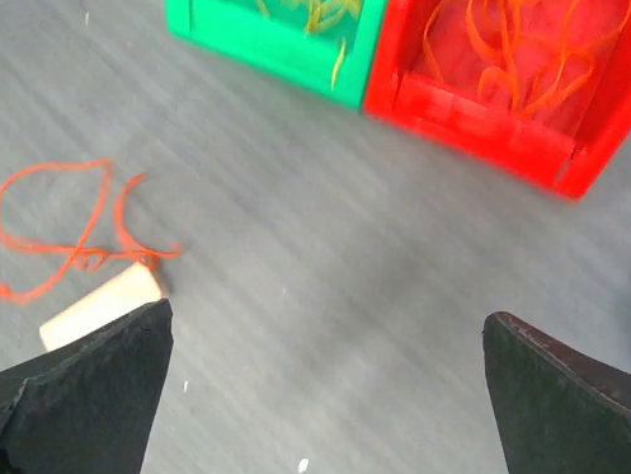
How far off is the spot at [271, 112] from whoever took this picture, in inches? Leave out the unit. 13.0
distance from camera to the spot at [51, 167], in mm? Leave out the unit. 350
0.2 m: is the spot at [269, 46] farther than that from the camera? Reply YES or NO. YES.
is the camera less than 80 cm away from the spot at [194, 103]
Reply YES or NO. YES.
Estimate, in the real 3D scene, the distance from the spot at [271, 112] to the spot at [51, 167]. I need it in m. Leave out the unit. 0.143
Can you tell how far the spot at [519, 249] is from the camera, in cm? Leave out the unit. 29.7
